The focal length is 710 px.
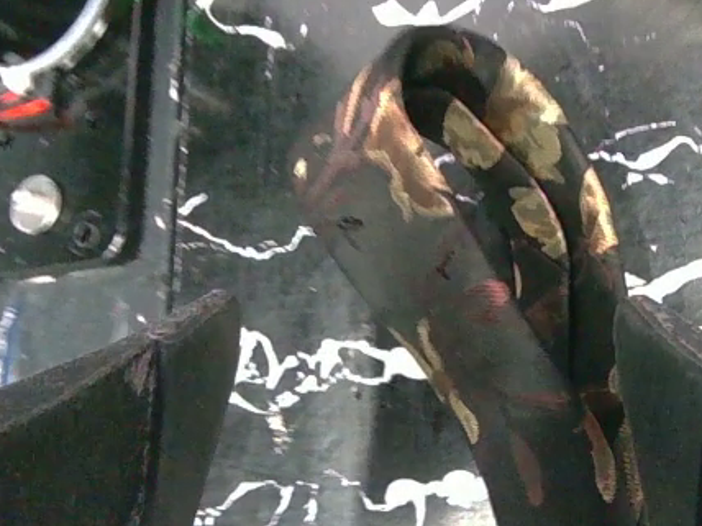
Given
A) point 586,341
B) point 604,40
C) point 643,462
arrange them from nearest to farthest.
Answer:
1. point 643,462
2. point 586,341
3. point 604,40

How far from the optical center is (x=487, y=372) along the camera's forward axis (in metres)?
0.141

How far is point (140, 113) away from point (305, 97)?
6.2cm

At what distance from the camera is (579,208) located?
0.517 ft

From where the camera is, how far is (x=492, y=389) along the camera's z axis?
0.142 metres

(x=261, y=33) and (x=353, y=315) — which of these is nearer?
(x=353, y=315)

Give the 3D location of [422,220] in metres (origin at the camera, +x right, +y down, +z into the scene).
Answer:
(0.014, -0.008, 0.133)

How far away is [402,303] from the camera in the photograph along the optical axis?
0.468 feet

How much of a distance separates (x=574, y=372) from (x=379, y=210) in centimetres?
6.2

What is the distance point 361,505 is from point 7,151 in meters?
0.181

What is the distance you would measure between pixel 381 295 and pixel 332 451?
0.070 m

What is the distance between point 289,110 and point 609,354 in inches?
4.92

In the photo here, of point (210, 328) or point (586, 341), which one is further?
point (586, 341)

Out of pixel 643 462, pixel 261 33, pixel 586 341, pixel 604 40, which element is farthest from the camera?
pixel 261 33

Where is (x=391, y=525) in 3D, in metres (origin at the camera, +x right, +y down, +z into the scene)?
(0.011, 0.067, 0.186)

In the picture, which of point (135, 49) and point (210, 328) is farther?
point (135, 49)

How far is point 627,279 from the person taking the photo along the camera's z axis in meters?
0.170

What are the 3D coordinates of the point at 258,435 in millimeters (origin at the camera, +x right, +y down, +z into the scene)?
(-25, 48, 209)

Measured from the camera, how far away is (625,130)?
176 millimetres

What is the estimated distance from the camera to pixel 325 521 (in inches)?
7.67

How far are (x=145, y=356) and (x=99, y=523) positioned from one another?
2.4 cm

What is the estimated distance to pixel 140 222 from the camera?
24.4 centimetres

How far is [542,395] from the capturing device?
0.138 m
